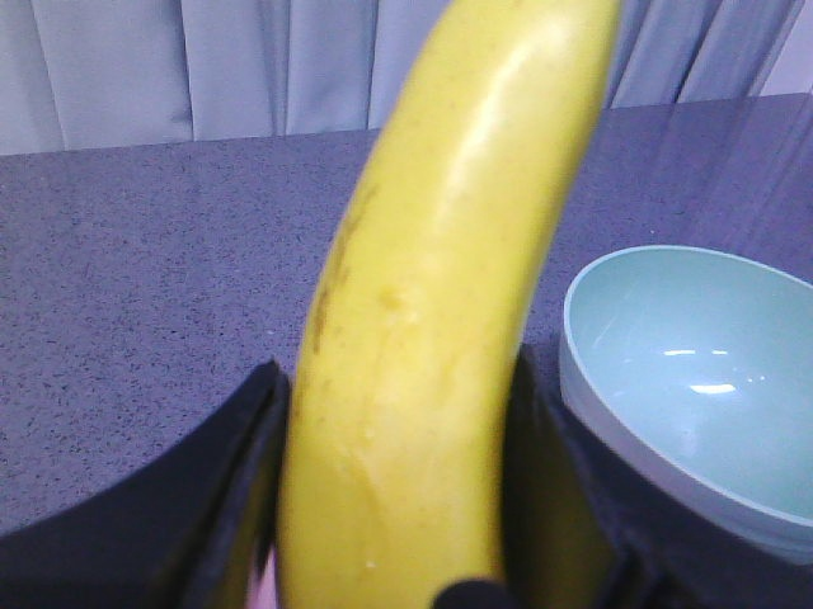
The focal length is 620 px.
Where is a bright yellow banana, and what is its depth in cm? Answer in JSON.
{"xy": [390, 489], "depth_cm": 9.1}
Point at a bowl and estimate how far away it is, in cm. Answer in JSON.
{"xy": [687, 343], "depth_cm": 42.0}
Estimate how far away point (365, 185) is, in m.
0.108
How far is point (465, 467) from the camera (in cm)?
9.6
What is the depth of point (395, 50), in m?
0.668
